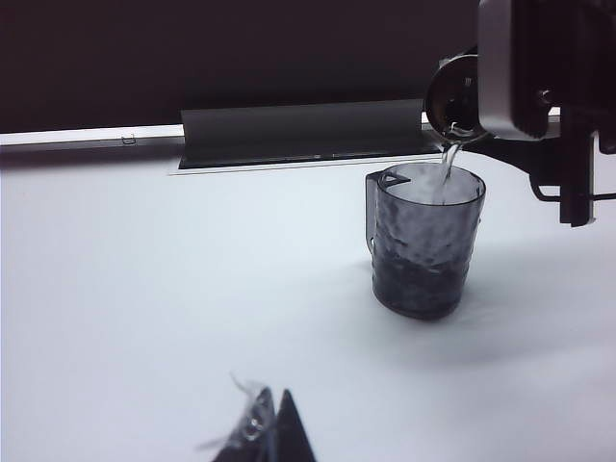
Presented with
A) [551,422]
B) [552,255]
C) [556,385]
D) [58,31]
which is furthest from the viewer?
[58,31]

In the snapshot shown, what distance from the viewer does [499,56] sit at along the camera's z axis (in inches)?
7.80

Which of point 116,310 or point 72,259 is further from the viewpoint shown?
point 72,259

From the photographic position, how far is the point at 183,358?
30.2cm

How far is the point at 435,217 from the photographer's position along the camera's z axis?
0.945ft

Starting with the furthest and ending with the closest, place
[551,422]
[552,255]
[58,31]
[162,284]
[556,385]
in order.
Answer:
[58,31] > [552,255] > [162,284] > [556,385] > [551,422]

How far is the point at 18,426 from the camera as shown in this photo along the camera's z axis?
258mm

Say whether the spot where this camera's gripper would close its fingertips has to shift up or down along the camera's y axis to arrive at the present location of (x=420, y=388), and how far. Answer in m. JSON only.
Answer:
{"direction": "down", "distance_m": 0.061}

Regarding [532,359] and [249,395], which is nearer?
[249,395]

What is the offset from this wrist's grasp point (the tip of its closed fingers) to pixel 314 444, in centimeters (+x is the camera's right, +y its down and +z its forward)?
(0.8, 8.1, 15.2)

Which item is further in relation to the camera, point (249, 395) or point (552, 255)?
point (552, 255)

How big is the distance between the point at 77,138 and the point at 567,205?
2.180ft

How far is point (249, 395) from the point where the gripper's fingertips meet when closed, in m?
0.195

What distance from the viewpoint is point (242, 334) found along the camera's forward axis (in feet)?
1.052

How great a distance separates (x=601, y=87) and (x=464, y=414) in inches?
7.63

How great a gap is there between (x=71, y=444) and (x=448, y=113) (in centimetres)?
30.5

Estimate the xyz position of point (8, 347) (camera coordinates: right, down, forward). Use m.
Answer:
(-0.220, 0.083, 0.312)

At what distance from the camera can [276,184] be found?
0.545 metres

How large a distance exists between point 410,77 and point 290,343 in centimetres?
51.2

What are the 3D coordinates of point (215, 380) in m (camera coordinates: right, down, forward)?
(-0.066, 0.097, 0.286)

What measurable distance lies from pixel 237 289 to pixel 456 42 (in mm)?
524

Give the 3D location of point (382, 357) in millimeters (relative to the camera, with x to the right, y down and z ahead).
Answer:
(46, 86, 301)

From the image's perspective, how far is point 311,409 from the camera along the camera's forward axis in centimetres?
26.6

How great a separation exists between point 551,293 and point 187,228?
0.344m

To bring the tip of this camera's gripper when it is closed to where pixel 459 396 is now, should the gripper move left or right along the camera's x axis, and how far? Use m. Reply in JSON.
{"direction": "right", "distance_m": 0.098}

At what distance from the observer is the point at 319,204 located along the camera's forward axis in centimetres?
49.7

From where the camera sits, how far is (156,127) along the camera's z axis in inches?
26.33
